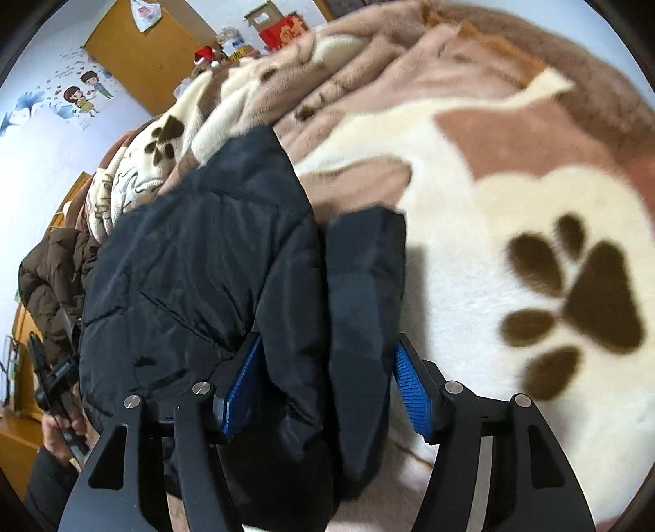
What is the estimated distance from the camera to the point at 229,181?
0.478ft

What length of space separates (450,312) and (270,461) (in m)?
0.128

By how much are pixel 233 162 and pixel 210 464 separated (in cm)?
16.3

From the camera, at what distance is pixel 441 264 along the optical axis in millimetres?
150

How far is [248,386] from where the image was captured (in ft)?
0.288

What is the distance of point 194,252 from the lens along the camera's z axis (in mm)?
133

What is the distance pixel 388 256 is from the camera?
121 millimetres

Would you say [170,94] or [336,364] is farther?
[170,94]

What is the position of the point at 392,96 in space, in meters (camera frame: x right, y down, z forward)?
(0.086, -0.230, 0.259)

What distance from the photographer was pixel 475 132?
170mm

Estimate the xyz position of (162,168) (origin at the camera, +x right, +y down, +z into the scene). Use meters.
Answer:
(-0.369, -0.238, 0.445)

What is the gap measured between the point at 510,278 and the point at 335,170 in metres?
0.189

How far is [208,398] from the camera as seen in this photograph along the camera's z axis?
0.071 meters

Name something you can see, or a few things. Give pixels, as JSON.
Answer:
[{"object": "red cardboard box", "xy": [283, 29]}]

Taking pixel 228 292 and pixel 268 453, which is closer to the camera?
pixel 268 453

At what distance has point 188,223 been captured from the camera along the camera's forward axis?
14.2 centimetres

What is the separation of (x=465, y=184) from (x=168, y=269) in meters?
0.214

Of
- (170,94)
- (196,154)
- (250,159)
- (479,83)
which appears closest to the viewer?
(250,159)
